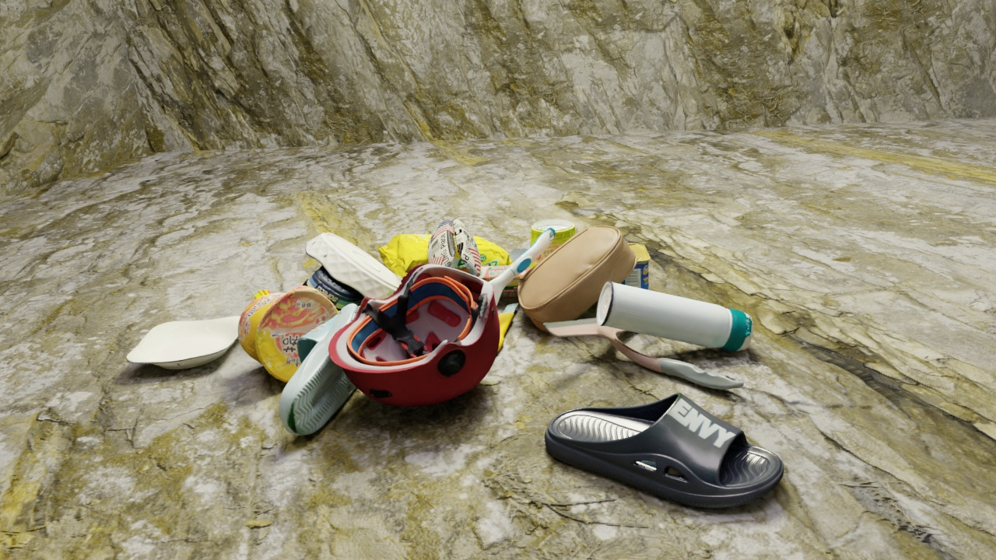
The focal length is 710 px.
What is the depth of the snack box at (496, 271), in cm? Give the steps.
Edges: (482, 272), (527, 272)
True size ≈ 8.2 cm
Apparent size = 527 - 482 = 45 px
Distance from the camera = focal length × true size / apparent size = 710 × 8.2 / 45 = 129.4 cm
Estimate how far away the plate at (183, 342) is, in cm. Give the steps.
Edges: (131, 350), (236, 340)
True size ≈ 17.4 cm
Apparent size = √((236 - 131)² + (350 - 340)²) = 105 px
Distance from the camera = focal length × true size / apparent size = 710 × 17.4 / 105 = 117.7 cm
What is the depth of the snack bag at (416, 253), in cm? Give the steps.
Edges: (383, 263), (506, 250)
True size ≈ 24.2 cm
Apparent size = √((506 - 383)² + (263 - 250)²) = 124 px
Distance from the camera = focal length × true size / apparent size = 710 × 24.2 / 124 = 138.6 cm
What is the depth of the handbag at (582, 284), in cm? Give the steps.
Edges: (527, 315), (624, 237)
True size ≈ 20.8 cm
Apparent size = √((624 - 527)² + (315 - 237)²) = 124 px
Distance from the camera = focal length × true size / apparent size = 710 × 20.8 / 124 = 119.1 cm
